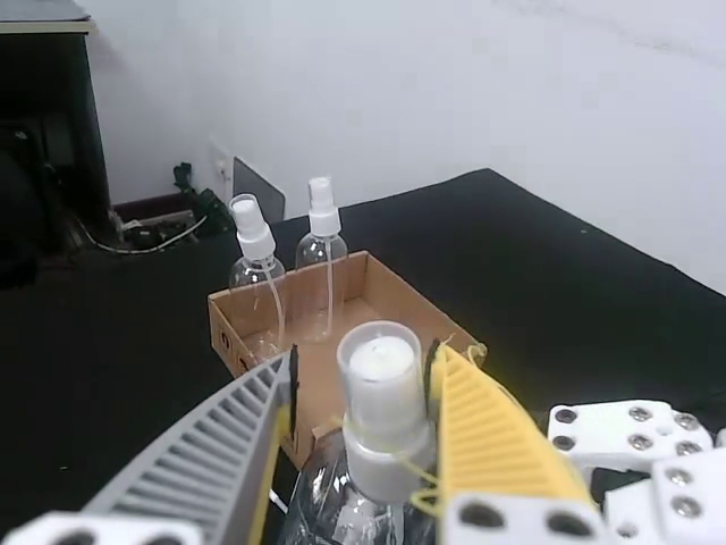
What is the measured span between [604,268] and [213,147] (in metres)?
1.244

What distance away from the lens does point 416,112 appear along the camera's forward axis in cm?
89.4

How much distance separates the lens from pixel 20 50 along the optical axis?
4.277 feet

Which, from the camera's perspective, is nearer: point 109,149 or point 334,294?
point 334,294

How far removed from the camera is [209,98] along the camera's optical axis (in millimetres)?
1483

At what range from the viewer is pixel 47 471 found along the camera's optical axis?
33.1cm

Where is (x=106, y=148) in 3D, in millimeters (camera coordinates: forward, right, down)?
(1570, -739, -361)

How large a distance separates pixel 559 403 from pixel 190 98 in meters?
1.472

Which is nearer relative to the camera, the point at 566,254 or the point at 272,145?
the point at 566,254

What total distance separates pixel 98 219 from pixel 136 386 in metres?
1.387

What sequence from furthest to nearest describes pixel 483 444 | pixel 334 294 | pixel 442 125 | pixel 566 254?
1. pixel 442 125
2. pixel 566 254
3. pixel 334 294
4. pixel 483 444

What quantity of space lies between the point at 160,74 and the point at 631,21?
1307mm

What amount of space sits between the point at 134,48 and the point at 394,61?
3.037 feet

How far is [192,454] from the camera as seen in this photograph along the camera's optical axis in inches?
3.51

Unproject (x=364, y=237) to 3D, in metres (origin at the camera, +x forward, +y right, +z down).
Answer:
(0.609, 0.018, -0.034)

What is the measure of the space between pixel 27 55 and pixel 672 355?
1.534m

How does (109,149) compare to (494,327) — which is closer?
(494,327)

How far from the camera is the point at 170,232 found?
1624 millimetres

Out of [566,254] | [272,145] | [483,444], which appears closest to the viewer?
[483,444]

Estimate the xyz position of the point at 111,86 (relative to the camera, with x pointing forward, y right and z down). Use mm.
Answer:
(1488, -684, -518)

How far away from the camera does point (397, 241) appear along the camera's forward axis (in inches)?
24.15

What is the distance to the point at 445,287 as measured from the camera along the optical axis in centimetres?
54.6

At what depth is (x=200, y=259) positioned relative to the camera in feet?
1.744
